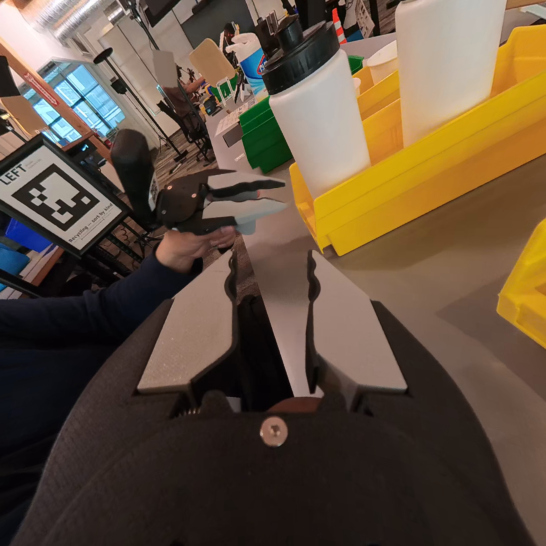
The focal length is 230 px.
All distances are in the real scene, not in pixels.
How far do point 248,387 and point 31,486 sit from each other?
0.273 m

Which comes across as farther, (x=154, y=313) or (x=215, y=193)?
(x=215, y=193)

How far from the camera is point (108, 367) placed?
6.6 centimetres

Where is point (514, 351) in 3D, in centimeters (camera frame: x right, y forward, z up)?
(18.1, 17.2, -5.9)

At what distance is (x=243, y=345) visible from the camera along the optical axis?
1.631ft

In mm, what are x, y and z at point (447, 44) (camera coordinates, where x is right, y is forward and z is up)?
(136, 179, 178)

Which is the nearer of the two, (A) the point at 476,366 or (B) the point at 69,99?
(A) the point at 476,366

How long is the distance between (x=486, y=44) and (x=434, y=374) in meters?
0.266

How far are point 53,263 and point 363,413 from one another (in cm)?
170.9

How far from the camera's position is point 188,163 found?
4.513 m

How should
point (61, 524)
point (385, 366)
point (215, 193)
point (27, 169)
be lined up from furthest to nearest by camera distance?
point (27, 169) → point (215, 193) → point (385, 366) → point (61, 524)

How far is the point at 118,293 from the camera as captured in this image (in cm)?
41.0

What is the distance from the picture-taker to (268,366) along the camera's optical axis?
1.541ft

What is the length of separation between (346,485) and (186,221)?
28.4 cm

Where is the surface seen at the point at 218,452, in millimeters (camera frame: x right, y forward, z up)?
(-11, 46, -36)

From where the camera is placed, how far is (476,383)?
0.171m

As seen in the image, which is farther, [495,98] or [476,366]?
[495,98]

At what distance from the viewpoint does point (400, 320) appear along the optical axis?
0.733ft

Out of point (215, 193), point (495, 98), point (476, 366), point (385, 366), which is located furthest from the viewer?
point (215, 193)

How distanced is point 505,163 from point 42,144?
3.547ft

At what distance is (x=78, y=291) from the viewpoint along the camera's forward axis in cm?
156.7

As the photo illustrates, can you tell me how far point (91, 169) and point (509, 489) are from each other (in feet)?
21.719

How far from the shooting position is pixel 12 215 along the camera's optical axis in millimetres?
686
